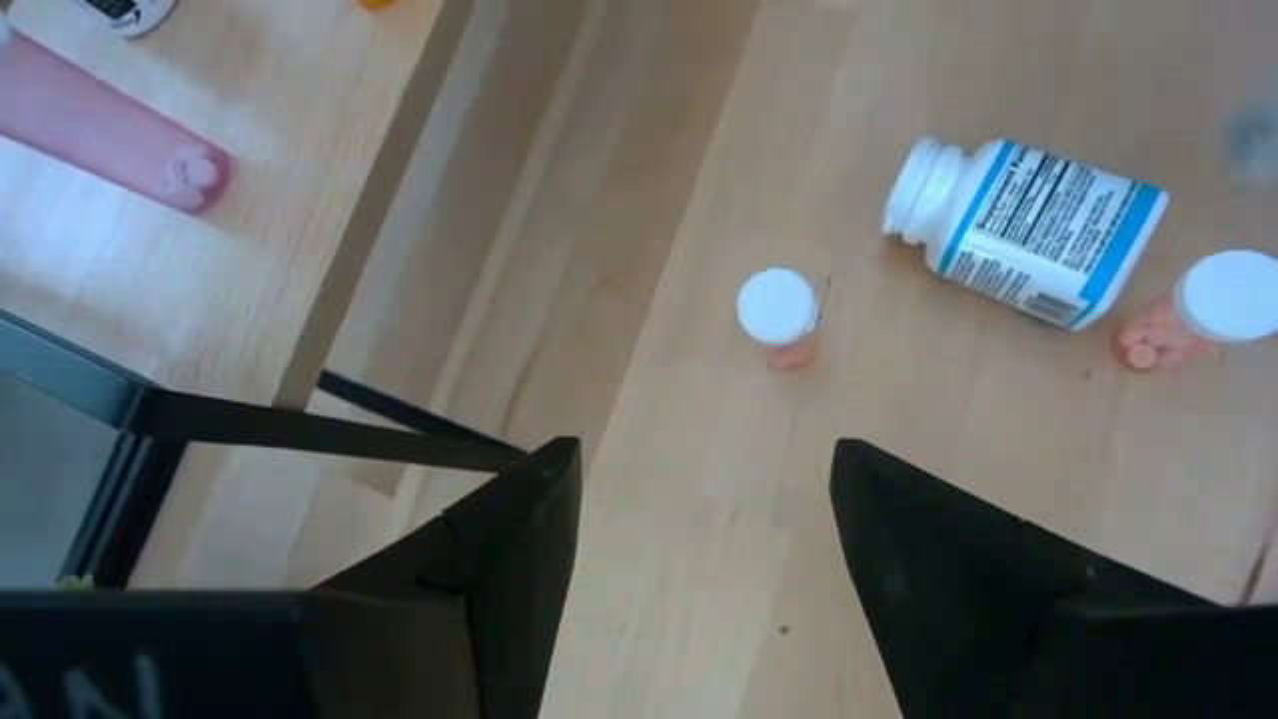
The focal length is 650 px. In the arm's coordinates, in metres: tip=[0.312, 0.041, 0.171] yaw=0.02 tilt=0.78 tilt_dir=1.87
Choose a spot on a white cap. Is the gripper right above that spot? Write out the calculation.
White cap: pixel (779, 312)
Going straight down, the gripper lands at: (780, 566)
Offset right in the picture ≈ 0.012 m
Offset up in the picture ≈ 0.076 m
Picture right, in the arm's axes = (cos(yaw), sin(yaw)) = (cos(0.02), sin(0.02)) = (1.000, 0.020)
Picture up, in the arm's axes = (-sin(yaw), cos(yaw)) = (-0.020, 1.000)
Move = offset right × picture right + offset up × picture up = 0.012 × (1.000, 0.020) + 0.076 × (-0.020, 1.000) = (0.010, 0.076) m
Goal = tip + move = (0.312, 0.041) + (0.010, 0.076) = (0.322, 0.117) m
Length of the move = √(0.010² + 0.076²) = 0.077 m
Lined up (within 0.02 m)? 0.077 ≥ 0.02, so no
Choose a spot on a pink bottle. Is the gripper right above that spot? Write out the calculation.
Pink bottle: pixel (68, 116)
Going straight down, the gripper lands at: (780, 566)
Offset right in the picture ≈ -0.157 m
Offset up in the picture ≈ 0.097 m
Picture right, in the arm's axes = (cos(yaw), sin(yaw)) = (cos(0.02), sin(0.02)) = (1.000, 0.020)
Picture up, in the arm's axes = (-sin(yaw), cos(yaw)) = (-0.020, 1.000)
Move = offset right × picture right + offset up × picture up = -0.157 × (1.000, 0.020) + 0.097 × (-0.020, 1.000) = (-0.159, 0.094) m
Goal = tip + move = (0.312, 0.041) + (-0.159, 0.094) = (0.153, 0.135) m
Length of the move = √((-0.159)² + 0.094²) = 0.185 m
Lined up (within 0.02 m)? 0.185 ≥ 0.02, so no
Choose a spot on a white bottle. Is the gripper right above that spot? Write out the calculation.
White bottle: pixel (1031, 226)
Going straight down, the gripper lands at: (780, 566)
Offset right in the picture ≈ 0.098 m
Offset up in the picture ≈ 0.105 m
Picture right, in the arm's axes = (cos(yaw), sin(yaw)) = (cos(0.02), sin(0.02)) = (1.000, 0.020)
Picture up, in the arm's axes = (-sin(yaw), cos(yaw)) = (-0.020, 1.000)
Move = offset right × picture right + offset up × picture up = 0.098 × (1.000, 0.020) + 0.105 × (-0.020, 1.000) = (0.096, 0.107) m
Goal = tip + move = (0.312, 0.041) + (0.096, 0.107) = (0.408, 0.148) m
Length of the move = √(0.096² + 0.107²) = 0.144 m
Lined up (within 0.02 m)? 0.144 ≥ 0.02, so no
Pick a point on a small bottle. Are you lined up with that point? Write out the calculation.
Small bottle: pixel (1219, 310)
Going straight down, the gripper lands at: (780, 566)
Offset right in the picture ≈ 0.133 m
Offset up in the picture ≈ 0.059 m
Picture right, in the arm's axes = (cos(yaw), sin(yaw)) = (cos(0.02), sin(0.02)) = (1.000, 0.020)
Picture up, in the arm's axes = (-sin(yaw), cos(yaw)) = (-0.020, 1.000)
Move = offset right × picture right + offset up × picture up = 0.133 × (1.000, 0.020) + 0.059 × (-0.020, 1.000) = (0.132, 0.062) m
Goal = tip + move = (0.312, 0.041) + (0.132, 0.062) = (0.444, 0.103) m
Length of the move = √(0.132² + 0.062²) = 0.146 m
Lined up (within 0.02 m)? 0.146 ≥ 0.02, so no
